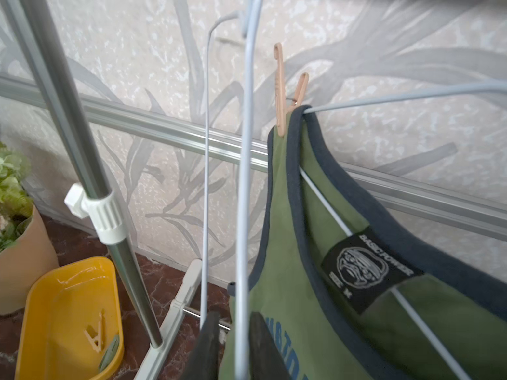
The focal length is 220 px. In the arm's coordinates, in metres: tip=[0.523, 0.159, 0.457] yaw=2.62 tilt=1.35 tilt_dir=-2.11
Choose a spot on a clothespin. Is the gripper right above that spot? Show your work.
Clothespin: at (282, 114)
Where the gripper would land: (234, 321)
Offset right in the image ≈ 0.045 m
Offset up in the image ≈ 0.170 m
Image right, in the arm's axes = (cos(yaw), sin(yaw)) = (cos(2.62), sin(2.62)) = (-0.867, 0.498)
Image up, in the arm's axes = (-sin(yaw), cos(yaw)) = (-0.498, -0.867)
Move = offset right × image right + offset up × image up = 0.045 × (-0.867, 0.498) + 0.170 × (-0.498, -0.867) = (-0.124, -0.125) m
Goal = tip + move = (0.523, 0.159) + (-0.124, -0.125) = (0.399, 0.034) m
Distance to move = √((-0.124)² + (-0.125)²) = 0.176 m
Lined up (within 0.02 m)? 0.176 ≥ 0.02, so no
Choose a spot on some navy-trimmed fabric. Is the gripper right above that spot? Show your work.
Navy-trimmed fabric: at (460, 272)
Where the gripper would land: (234, 321)
Offset right in the image ≈ 0.102 m
Offset up in the image ≈ 0.016 m
Image right, in the arm's axes = (cos(yaw), sin(yaw)) = (cos(2.62), sin(2.62)) = (-0.867, 0.498)
Image up, in the arm's axes = (-sin(yaw), cos(yaw)) = (-0.498, -0.867)
Move = offset right × image right + offset up × image up = 0.102 × (-0.867, 0.498) + 0.016 × (-0.498, -0.867) = (-0.096, 0.037) m
Goal = tip + move = (0.523, 0.159) + (-0.096, 0.037) = (0.427, 0.196) m
Distance to move = √((-0.096)² + 0.037²) = 0.103 m
Lined up (within 0.02 m)? 0.103 ≥ 0.02, so no
